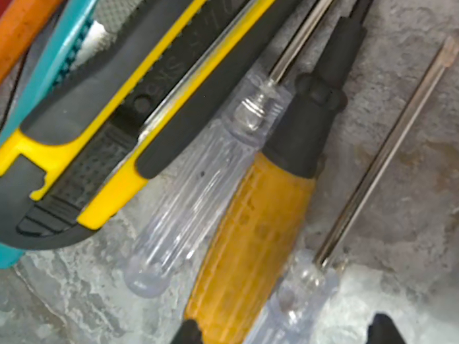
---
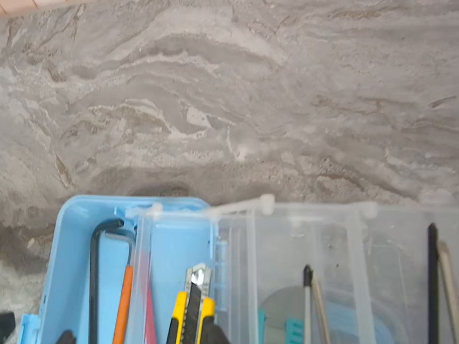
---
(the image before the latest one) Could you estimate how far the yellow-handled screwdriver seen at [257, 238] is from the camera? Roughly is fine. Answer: 12 centimetres
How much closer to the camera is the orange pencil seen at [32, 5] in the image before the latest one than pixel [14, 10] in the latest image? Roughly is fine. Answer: 37 centimetres
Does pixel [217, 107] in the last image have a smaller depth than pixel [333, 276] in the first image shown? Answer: No
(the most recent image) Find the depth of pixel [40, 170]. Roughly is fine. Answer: 38 centimetres
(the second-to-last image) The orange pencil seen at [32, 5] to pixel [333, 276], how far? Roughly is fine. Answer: 12 centimetres
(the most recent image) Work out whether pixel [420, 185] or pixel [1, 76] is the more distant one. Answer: Pixel [1, 76]
